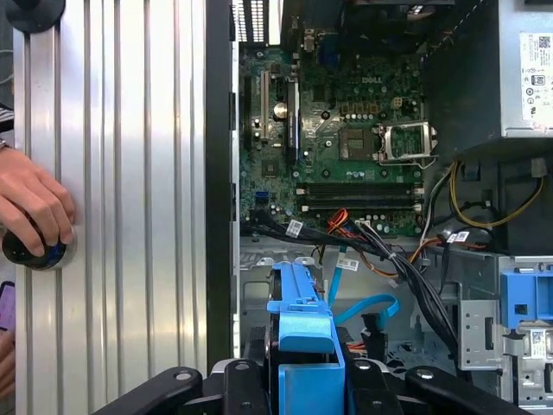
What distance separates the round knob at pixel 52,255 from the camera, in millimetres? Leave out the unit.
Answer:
418
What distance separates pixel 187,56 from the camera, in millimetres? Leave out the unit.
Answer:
456
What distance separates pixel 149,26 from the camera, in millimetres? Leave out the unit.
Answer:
455
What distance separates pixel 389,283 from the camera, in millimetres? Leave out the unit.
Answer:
450
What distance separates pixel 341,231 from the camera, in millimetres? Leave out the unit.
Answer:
387
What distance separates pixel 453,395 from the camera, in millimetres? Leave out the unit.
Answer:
98
